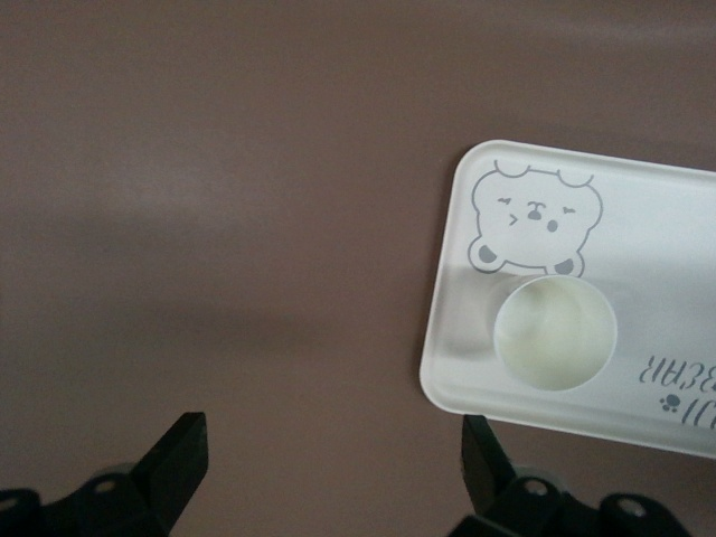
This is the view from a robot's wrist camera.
The range from the camera to the surface at (688, 199) is 33.7 cm.
Of the surface at (180, 460) and the surface at (102, 265), the camera is closer to the surface at (180, 460).
Between the surface at (180, 460) and the surface at (102, 265), the distance is 30.9 cm.
The distance between the lens and the surface at (670, 282) is 34.4 cm.
The 3D distance between the surface at (533, 457) and the surface at (670, 282) comes to 18.2 cm.
Looking through the camera, the surface at (667, 201) is about 33.8 cm away.
Along the camera's viewing axis, the surface at (602, 397) is 35.5 cm out.
